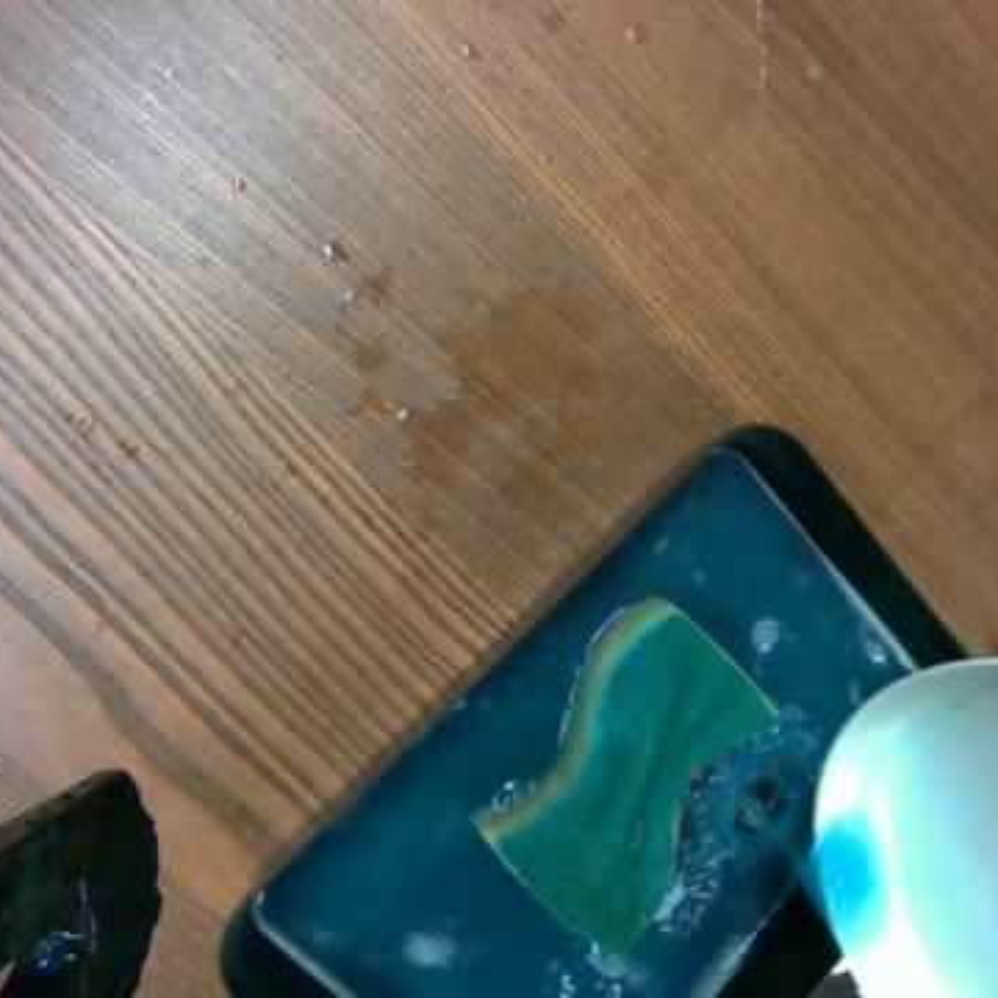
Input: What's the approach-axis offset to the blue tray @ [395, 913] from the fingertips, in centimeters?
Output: Approx. 16.3 centimeters
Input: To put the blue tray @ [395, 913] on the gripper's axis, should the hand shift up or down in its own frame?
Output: Down
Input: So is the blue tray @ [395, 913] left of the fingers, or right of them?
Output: Left
